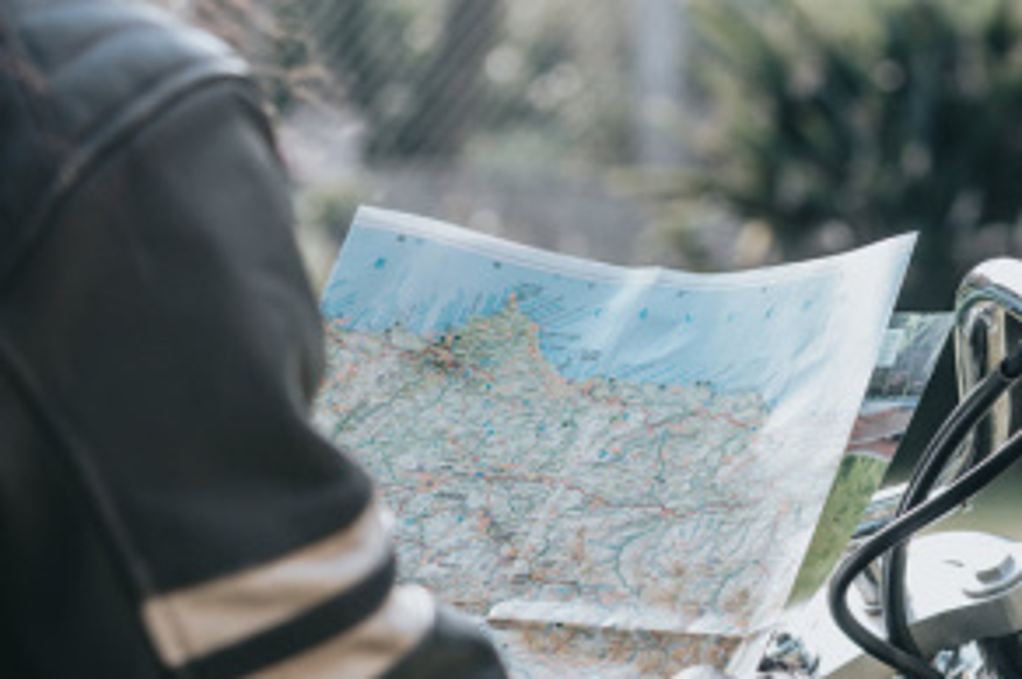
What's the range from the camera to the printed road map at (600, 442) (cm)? It's 151.7 cm away.
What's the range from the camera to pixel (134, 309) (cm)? It's 111.9 cm away.
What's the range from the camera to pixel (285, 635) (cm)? It's 114.7 cm away.
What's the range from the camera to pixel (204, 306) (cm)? It's 113.0 cm away.
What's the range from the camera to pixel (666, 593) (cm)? It's 148.7 cm away.
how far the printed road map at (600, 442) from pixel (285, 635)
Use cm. Just about 39.0 cm.
